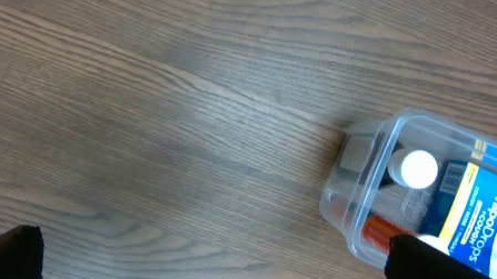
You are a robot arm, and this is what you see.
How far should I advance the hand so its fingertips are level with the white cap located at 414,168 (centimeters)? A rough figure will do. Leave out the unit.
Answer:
16
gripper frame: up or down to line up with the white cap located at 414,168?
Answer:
down
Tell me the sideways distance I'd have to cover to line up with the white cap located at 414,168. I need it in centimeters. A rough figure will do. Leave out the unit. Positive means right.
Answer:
15
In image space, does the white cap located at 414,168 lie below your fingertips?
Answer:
no
